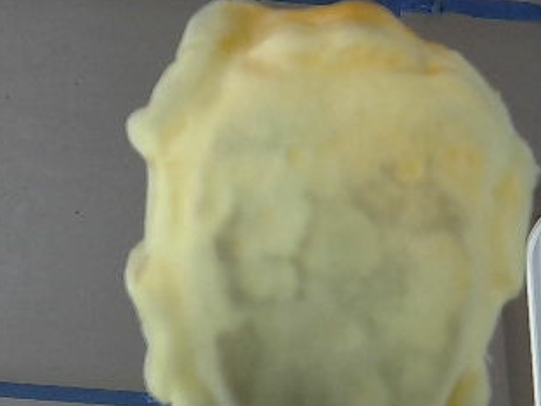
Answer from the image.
1. the depth at pixel 318,61? In centimetres, please.
14.6
2. Pixel 118,104 is less than 26cm from camera, true? Answer yes or no.
No
3. How far is pixel 384,316 away from pixel 104,151? In centimetres, please.
31.4
4. Could you work out the distance between pixel 524,82 and pixel 42,47? In centimetres, please.
25.3
5. Can you tell me which is farther away, pixel 42,47 or pixel 169,214?
pixel 42,47
